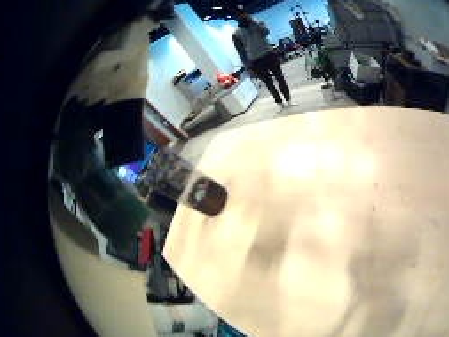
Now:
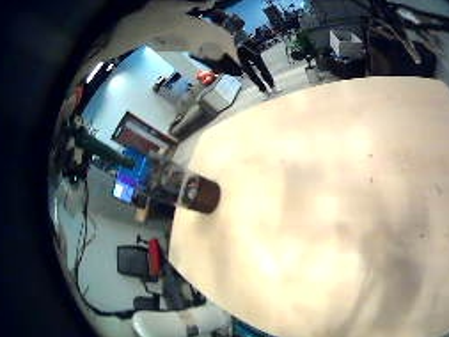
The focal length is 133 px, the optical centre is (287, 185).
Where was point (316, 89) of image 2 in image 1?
[330, 112]
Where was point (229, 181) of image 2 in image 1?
[237, 189]
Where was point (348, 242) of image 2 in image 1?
[341, 262]
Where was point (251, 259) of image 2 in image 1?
[247, 267]
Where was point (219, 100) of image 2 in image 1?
[234, 104]
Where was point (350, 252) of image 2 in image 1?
[341, 272]
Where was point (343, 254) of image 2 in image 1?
[336, 274]
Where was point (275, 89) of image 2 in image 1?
[291, 103]
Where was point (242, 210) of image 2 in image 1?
[245, 218]
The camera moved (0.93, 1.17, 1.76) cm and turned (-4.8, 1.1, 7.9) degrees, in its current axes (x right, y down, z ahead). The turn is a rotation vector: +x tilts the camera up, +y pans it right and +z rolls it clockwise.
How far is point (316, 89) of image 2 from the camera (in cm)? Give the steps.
In image 1: (330, 112)
Lens distortion: too large to triangulate
Depth ≈ 40.1 cm
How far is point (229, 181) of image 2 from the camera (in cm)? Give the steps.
In image 1: (237, 189)
Lens distortion: small
With the camera's turn undone = (237, 189) rotated by (4.8, -1.1, -7.9) degrees = (234, 185)
Parallax in x = 234 - 229 = 5 px, too small to triangulate
Depth ≈ 41.8 cm
